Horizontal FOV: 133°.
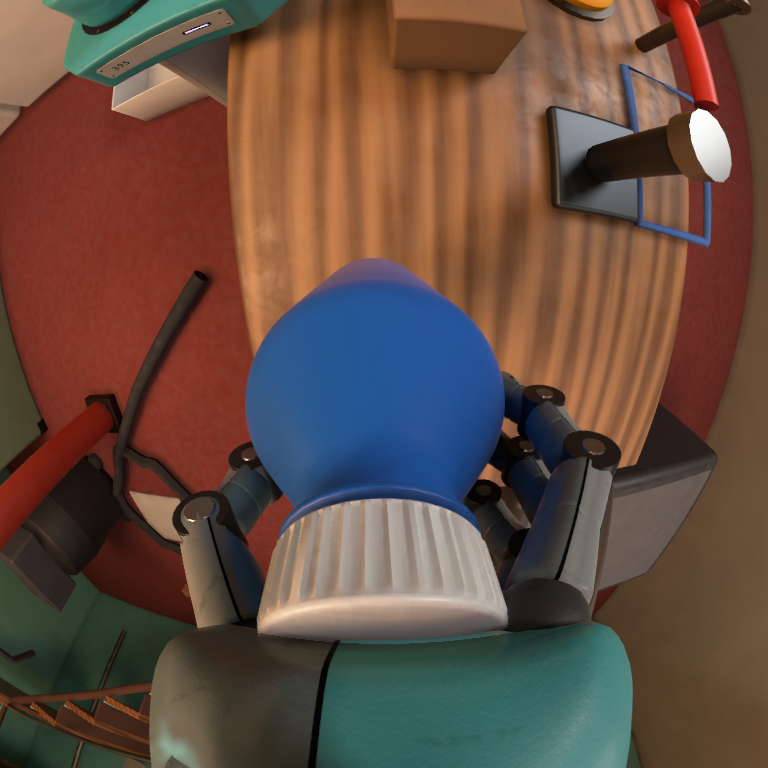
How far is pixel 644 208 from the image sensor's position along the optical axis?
33.0 cm

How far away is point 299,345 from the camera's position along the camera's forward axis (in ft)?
0.240

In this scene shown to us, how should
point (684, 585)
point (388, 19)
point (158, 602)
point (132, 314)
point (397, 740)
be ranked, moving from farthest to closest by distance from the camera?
point (158, 602) > point (684, 585) > point (132, 314) > point (388, 19) > point (397, 740)

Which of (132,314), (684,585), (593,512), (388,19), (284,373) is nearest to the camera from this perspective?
(593,512)

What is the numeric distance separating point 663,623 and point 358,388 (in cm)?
334.2

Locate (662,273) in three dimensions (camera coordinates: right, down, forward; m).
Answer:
(0.437, -0.174, 0.369)

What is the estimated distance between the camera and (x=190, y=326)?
3.954 ft

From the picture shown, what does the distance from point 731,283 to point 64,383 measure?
3896mm

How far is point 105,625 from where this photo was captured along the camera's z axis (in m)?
2.258

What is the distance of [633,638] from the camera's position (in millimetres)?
1782

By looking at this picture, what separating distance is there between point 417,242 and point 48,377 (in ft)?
7.651

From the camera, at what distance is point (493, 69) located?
0.830 ft

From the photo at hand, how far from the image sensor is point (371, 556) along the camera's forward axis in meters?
0.034

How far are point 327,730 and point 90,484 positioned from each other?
238.6cm

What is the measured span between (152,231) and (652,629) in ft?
14.044

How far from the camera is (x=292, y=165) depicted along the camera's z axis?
12.93 inches

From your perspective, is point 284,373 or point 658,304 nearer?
point 284,373

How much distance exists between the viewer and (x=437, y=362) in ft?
0.230

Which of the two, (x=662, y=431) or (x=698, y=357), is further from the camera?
(x=698, y=357)

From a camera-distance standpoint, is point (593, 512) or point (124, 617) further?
point (124, 617)

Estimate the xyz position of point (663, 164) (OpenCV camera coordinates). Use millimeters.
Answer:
(264, -207, 182)

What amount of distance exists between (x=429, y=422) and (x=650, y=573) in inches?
130.53

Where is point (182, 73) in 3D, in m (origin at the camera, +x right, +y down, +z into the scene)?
(-0.348, -0.536, 0.310)
